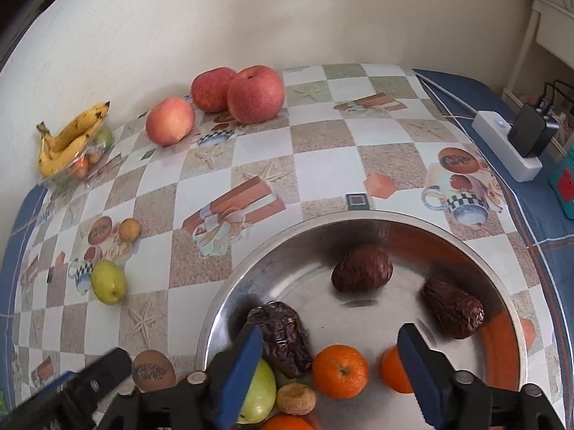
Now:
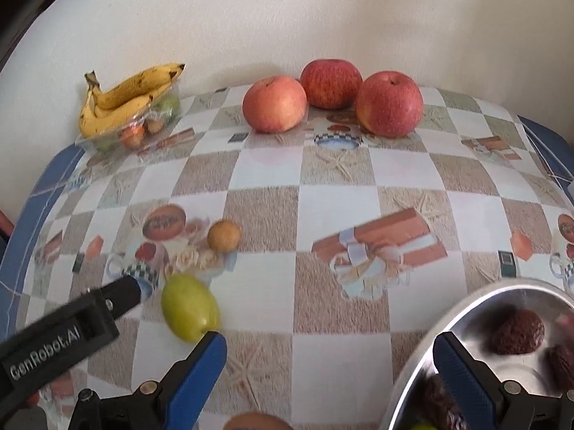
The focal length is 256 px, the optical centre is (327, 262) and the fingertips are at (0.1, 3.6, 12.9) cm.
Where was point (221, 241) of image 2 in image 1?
[126, 233]
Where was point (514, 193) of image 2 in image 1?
[376, 139]
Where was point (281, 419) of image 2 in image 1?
[162, 353]
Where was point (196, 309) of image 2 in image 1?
[105, 278]
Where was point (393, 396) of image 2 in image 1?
[208, 322]
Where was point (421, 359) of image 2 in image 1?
[228, 291]
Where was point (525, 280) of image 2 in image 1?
[350, 213]
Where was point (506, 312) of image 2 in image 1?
[343, 250]
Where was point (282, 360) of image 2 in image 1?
[162, 309]
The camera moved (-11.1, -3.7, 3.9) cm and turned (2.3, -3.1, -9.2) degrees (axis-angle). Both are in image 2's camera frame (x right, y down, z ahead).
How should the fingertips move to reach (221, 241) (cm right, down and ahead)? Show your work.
Match in image 1: (126, 233)
Lens distortion: too large to triangulate
Estimated depth ≈ 17.2 cm
Right of the camera ≈ -7.6 cm
Down from the camera ≈ -1.5 cm
From the fingertips = (right, down, depth) - fingertips = (-7.6, -1.5, 17.2) - (0.1, 3.6, 12.9) = (-7.7, -5.1, 4.3) cm
Between the fingers? no
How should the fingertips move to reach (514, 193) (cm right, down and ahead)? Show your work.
Match in image 1: (376, 139)
Lens distortion: too large to triangulate
Estimated depth ≈ 20.9 cm
Right of the camera ≈ 19.6 cm
Down from the camera ≈ -7.3 cm
From the fingertips = (right, down, depth) - fingertips = (19.6, -7.3, 20.9) - (0.1, 3.6, 12.9) = (19.5, -10.9, 8.0) cm
Between the fingers? no
